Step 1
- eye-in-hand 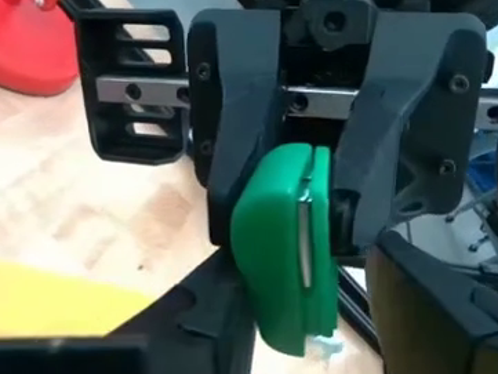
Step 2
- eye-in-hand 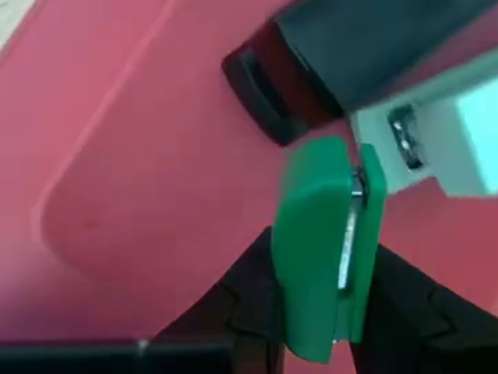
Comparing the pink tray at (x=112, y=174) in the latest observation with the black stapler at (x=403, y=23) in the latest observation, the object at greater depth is the pink tray.
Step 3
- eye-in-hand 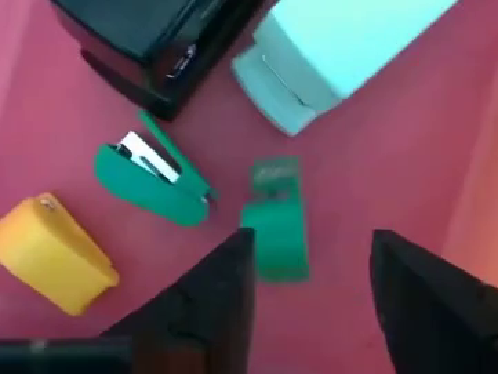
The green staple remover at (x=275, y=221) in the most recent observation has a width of 18mm.
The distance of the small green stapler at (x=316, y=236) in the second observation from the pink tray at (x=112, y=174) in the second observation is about 102mm.
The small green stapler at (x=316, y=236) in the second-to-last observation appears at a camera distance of 73mm.
